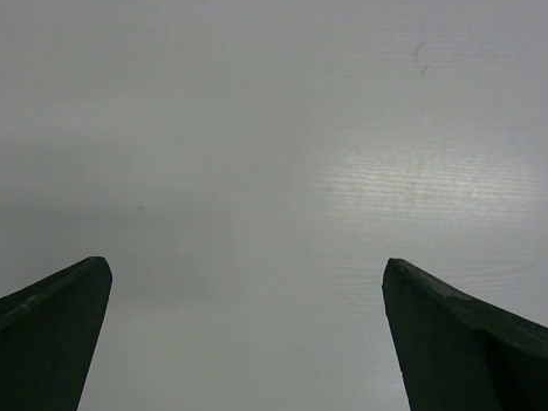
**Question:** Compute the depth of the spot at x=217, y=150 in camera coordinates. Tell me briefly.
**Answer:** It's 36.7 centimetres away.

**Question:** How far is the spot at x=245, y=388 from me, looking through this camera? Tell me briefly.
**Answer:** Approximately 37.7 centimetres.

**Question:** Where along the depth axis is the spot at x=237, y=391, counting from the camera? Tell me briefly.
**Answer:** 37.7 centimetres or so.

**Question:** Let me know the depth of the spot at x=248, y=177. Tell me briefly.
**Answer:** Looks like 36.9 centimetres.

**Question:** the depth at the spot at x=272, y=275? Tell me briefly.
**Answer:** 37.4 centimetres.

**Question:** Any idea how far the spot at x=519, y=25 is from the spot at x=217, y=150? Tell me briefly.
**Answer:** I get 26.3 centimetres.

